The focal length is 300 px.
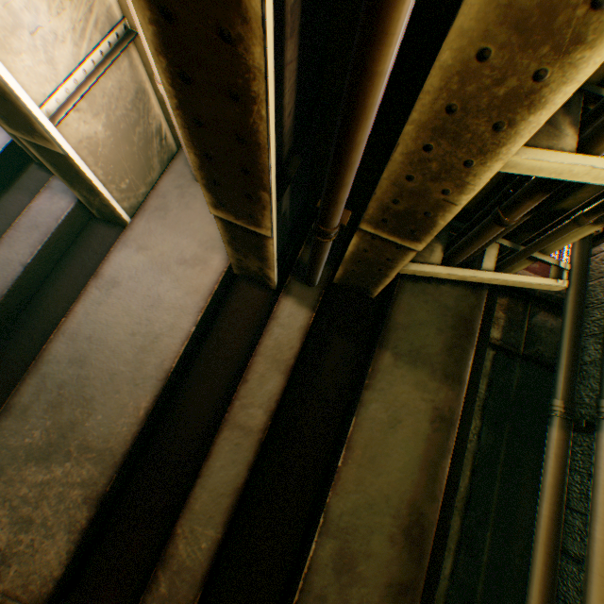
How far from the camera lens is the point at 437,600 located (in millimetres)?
3904

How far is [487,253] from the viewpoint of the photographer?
3936mm

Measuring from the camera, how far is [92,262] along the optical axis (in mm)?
4406

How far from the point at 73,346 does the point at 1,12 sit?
3.13 meters

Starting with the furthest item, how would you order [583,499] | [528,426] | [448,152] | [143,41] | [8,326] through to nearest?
[528,426]
[8,326]
[583,499]
[143,41]
[448,152]

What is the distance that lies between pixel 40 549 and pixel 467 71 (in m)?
5.34

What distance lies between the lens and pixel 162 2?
4.41 ft

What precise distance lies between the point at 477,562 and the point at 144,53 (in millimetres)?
7686

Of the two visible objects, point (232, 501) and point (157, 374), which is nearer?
point (232, 501)

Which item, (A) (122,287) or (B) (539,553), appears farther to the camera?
(A) (122,287)

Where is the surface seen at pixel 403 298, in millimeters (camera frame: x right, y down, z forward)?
(1409, -46, 4195)

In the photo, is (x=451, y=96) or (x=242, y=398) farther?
(x=242, y=398)

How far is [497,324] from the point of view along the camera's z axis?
507cm

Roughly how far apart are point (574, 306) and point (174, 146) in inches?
238

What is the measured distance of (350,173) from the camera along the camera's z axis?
2.05m

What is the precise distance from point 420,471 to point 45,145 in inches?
212

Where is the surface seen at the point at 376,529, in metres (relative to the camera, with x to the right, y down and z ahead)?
(0.82, 2.52, 3.34)

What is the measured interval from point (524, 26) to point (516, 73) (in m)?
0.19

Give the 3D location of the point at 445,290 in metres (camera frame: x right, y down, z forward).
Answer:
(2.04, -0.17, 4.28)

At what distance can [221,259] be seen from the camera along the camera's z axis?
419cm

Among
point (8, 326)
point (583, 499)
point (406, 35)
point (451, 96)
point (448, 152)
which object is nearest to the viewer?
point (451, 96)

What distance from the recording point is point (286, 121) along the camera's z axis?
246 cm

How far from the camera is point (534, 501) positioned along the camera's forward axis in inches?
171
